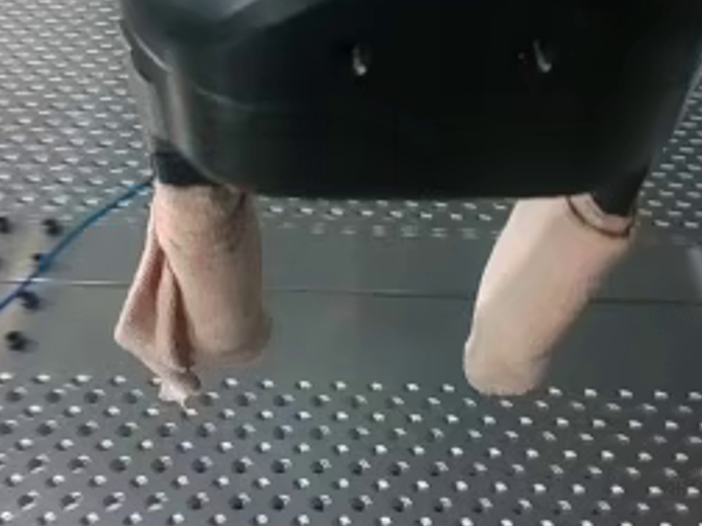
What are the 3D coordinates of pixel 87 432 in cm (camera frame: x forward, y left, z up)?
(43.6, 13.7, -8.8)

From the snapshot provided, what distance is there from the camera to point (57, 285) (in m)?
0.495

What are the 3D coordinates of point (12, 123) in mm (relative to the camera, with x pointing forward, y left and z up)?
(593, 238, 98)

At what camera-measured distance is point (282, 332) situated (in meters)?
0.486

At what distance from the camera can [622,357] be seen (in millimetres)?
498

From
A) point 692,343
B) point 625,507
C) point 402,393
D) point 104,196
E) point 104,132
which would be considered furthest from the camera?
point 104,132

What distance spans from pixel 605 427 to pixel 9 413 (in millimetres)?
316

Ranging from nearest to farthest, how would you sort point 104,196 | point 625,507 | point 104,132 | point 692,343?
point 625,507 → point 692,343 → point 104,196 → point 104,132

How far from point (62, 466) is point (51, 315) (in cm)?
9.9

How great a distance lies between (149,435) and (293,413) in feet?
0.249

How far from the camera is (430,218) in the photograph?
0.564 meters

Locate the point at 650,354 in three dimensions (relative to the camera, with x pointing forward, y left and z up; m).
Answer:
(0.501, -0.175, -0.054)

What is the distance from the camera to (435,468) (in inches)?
17.28

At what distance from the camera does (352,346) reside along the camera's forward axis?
0.484 meters

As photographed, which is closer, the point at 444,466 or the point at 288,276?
the point at 444,466

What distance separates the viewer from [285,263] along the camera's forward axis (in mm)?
524

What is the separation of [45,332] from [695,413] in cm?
36.4

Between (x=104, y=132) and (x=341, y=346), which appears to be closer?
(x=341, y=346)

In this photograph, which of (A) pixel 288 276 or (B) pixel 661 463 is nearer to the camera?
(B) pixel 661 463

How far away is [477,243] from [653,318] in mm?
116

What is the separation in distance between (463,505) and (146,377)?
7.11 inches

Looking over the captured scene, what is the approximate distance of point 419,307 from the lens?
50.9 centimetres

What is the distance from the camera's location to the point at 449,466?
43.6 centimetres
